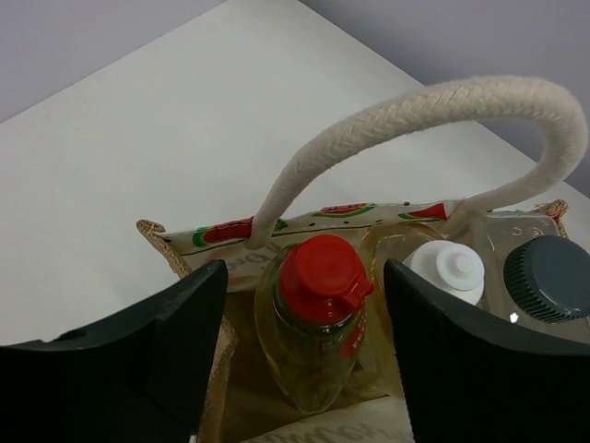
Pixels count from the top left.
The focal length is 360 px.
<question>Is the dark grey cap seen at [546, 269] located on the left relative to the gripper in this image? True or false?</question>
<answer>false</answer>
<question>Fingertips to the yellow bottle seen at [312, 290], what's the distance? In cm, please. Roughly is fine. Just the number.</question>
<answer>3</answer>
